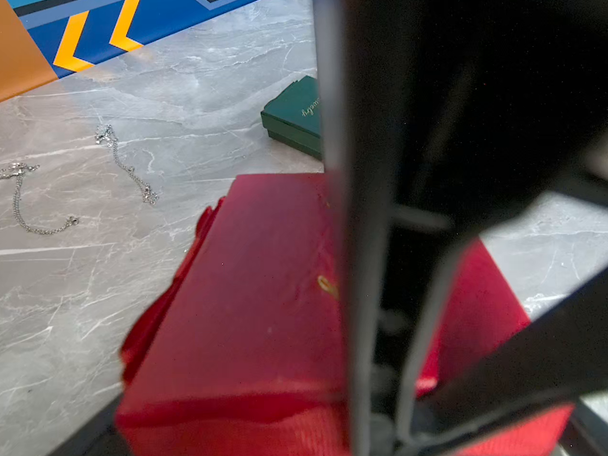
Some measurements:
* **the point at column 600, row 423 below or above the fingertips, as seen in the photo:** below
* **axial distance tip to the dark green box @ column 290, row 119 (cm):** 27.2
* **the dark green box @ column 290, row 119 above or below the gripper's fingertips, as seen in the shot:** above
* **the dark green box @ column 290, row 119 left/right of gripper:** left
